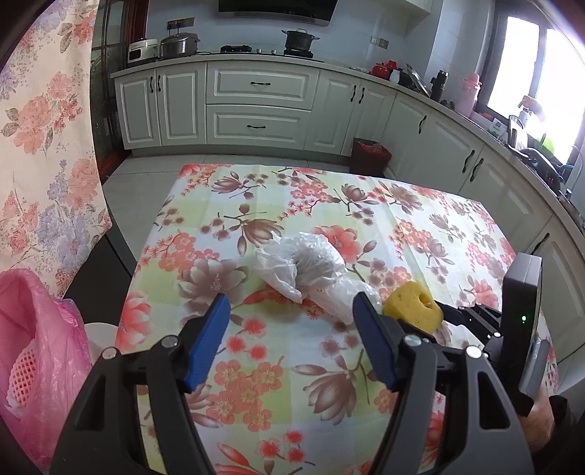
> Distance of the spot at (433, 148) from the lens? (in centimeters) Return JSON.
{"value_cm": 100}
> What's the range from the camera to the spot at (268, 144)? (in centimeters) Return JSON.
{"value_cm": 156}
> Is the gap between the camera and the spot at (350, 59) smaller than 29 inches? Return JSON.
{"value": false}
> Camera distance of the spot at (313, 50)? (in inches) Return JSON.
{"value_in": 55}
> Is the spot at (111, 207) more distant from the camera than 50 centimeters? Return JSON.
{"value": true}
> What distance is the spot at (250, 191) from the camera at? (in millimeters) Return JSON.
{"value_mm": 349}
